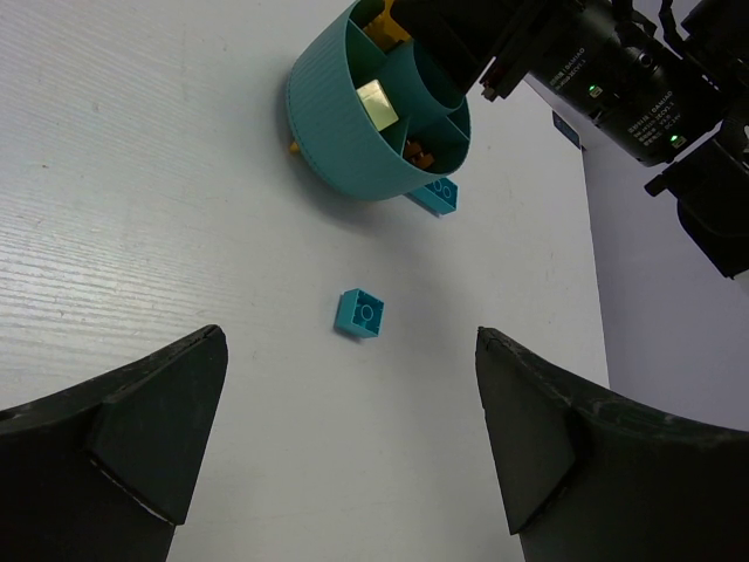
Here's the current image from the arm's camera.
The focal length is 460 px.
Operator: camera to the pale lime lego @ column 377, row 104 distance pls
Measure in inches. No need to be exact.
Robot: 13 inches
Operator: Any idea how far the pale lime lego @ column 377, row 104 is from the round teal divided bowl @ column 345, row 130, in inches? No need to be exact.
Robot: 1 inch
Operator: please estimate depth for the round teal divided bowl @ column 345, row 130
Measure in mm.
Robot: 330 millimetres
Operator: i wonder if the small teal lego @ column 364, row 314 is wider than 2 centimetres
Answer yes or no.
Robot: yes
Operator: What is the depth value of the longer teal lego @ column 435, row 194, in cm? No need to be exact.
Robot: 48 centimetres
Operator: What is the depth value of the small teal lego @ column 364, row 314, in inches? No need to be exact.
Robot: 15 inches
